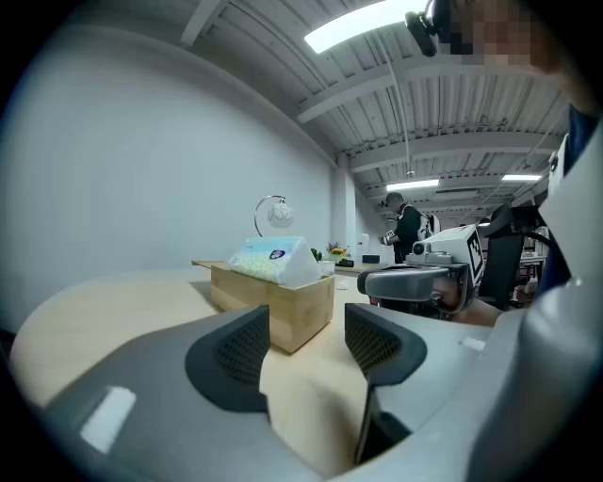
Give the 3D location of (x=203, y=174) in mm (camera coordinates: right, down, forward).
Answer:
(-809, -518, 945)

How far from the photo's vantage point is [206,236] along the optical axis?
3.270 ft

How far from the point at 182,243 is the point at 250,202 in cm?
68.6

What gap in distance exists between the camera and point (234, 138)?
110.6cm

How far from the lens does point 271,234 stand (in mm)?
1462

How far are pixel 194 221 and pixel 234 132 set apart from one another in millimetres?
929

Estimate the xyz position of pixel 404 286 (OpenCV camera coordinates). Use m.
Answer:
(0.096, 0.046, 0.115)

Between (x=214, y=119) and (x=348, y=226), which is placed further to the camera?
(x=348, y=226)

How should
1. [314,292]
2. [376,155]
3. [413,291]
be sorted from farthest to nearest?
[376,155] > [314,292] > [413,291]

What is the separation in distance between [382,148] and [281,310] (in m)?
3.21

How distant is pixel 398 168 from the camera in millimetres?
2788

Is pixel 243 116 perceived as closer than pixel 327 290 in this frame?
No

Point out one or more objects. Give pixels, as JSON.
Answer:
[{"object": "person", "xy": [408, 224]}]

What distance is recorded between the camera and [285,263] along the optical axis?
0.18 meters

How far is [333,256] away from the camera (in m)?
1.56

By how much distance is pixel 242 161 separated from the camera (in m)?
1.20

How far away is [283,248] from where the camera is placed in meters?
0.21

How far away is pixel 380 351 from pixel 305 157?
7.381 ft
